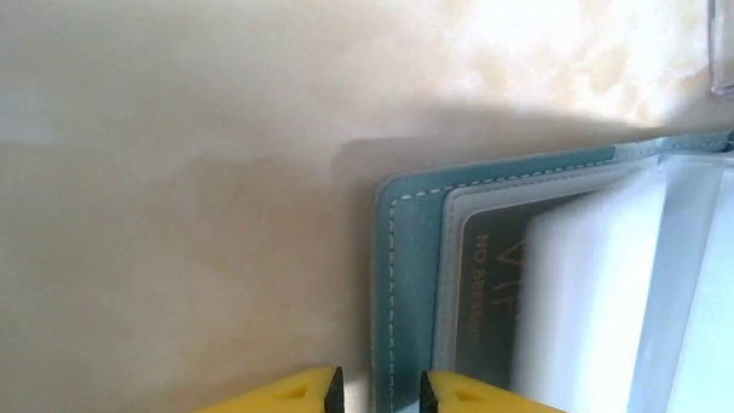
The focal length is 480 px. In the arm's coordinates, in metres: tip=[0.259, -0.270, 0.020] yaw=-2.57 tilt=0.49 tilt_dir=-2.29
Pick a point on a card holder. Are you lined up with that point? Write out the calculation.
Card holder: pixel (410, 288)
Going straight down, the gripper lands at: (383, 392)
Error right in the picture ≈ 0.004 m
Error up in the picture ≈ 0.023 m
Picture right, in the arm's axes = (cos(yaw), sin(yaw)) = (cos(-2.57), sin(-2.57)) = (-0.841, -0.541)
Picture up, in the arm's axes = (-sin(yaw), cos(yaw)) = (0.541, -0.841)
Move = error right × picture right + error up × picture up = 0.004 × (-0.841, -0.541) + 0.023 × (0.541, -0.841) = (0.009, -0.022) m
Target = tip + move = (0.259, -0.270) + (0.009, -0.022) = (0.268, -0.292) m
Length of the move = √(0.009² + (-0.022)²) = 0.024 m
Lined up (within 0.02 m)? 0.024 ≥ 0.02, so no
